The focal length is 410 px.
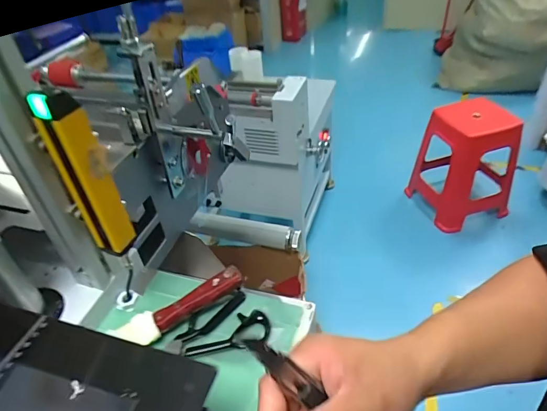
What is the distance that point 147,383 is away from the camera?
0.320 metres

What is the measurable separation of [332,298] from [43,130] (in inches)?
70.89

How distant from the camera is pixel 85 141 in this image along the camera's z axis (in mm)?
373

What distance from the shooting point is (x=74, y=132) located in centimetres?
35.9

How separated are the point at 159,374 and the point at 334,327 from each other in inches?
70.24

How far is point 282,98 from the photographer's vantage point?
4.257ft

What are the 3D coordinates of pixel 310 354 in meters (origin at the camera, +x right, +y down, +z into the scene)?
(0.025, 0.098, 0.268)

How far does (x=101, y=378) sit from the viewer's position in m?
0.324

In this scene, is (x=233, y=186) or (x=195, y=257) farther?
(x=233, y=186)

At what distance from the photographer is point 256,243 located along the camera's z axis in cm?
130.8

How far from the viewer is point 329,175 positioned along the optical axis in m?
2.151

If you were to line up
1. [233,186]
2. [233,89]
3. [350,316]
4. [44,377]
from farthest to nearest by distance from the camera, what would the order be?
[350,316], [233,186], [233,89], [44,377]

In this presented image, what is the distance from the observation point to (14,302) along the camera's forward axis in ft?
1.456

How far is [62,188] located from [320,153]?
129.5 cm

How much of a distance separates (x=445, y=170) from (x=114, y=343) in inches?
82.49

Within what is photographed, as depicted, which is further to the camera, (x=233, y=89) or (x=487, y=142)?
(x=487, y=142)

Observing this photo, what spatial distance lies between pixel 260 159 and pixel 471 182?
1.191 meters

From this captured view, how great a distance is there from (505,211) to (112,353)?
2128 mm

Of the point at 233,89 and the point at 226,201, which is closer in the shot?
the point at 233,89

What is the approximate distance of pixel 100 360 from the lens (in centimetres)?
33.6

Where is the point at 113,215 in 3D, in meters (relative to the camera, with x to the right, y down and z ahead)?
(-0.167, 0.010, 0.424)

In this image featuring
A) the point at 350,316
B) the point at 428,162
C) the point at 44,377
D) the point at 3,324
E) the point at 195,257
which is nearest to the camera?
the point at 44,377

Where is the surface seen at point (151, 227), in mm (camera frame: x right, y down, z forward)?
(-205, 37, 686)
